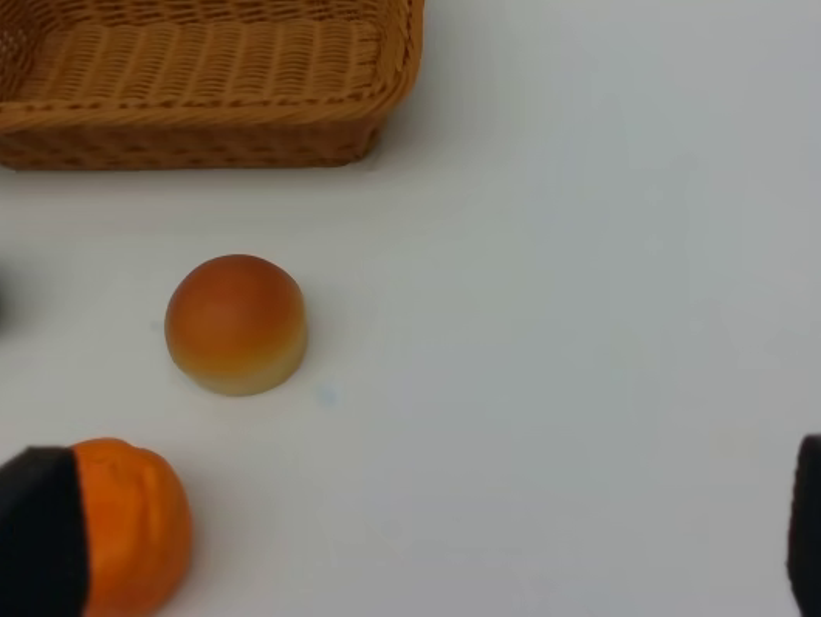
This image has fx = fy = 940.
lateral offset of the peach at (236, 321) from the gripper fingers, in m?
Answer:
left by 0.074
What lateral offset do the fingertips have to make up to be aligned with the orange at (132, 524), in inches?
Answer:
left by 3.9
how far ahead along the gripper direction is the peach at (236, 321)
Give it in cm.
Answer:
27.7
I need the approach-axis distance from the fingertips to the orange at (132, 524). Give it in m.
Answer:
0.183
